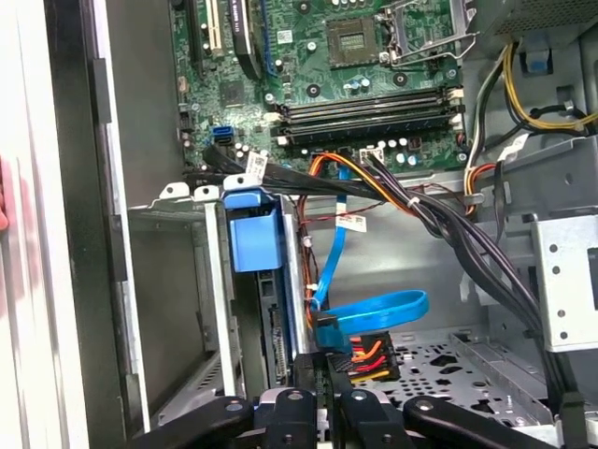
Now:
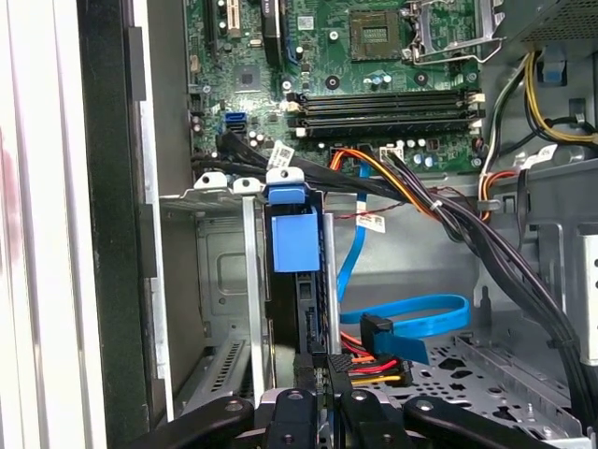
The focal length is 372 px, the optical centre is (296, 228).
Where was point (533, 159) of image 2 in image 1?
[508, 150]
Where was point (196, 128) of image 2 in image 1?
[186, 144]
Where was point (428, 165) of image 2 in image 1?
[412, 163]
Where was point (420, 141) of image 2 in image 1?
[402, 141]
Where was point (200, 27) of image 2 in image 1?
[186, 50]
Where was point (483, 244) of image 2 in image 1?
[457, 238]
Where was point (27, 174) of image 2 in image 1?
[42, 197]
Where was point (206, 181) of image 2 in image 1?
[170, 191]
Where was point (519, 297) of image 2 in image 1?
[490, 289]
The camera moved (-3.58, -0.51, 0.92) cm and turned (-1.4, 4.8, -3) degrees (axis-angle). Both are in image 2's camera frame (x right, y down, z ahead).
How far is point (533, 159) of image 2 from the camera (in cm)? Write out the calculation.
Same point in image 1: (508, 150)
Lens distortion: small
Without the rotation = (508, 150) rotated by (1.4, -4.8, 3) degrees = (473, 154)
Shift in x = 473 - 533 = -60 px
Pixels from centre = 473 - 296 = 177 px
Depth = (focal length * move right - pixels from centre * move ahead) / shift = (372 * (-3.58) - 177 * 0.92) / (-60) = (-1331.76 - 162.84) / (-60) = -1494.6 / (-60) = 24.9 cm
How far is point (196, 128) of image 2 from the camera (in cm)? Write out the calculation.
Same point in image 1: (186, 144)
Lens distortion: small
Without the rotation = (186, 144) rotated by (1.4, -4.8, 3) degrees = (155, 125)
Shift in x = 155 - 196 = -41 px
Pixels from centre = 155 - 296 = -141 px
Depth = (focal length * move right - pixels from centre * move ahead) / shift = (372 * (-3.58) - (-141) * 0.92) / (-41) = (-1331.76 - (-129.72)) / (-41) = -1202.04 / (-41) = 29.3 cm
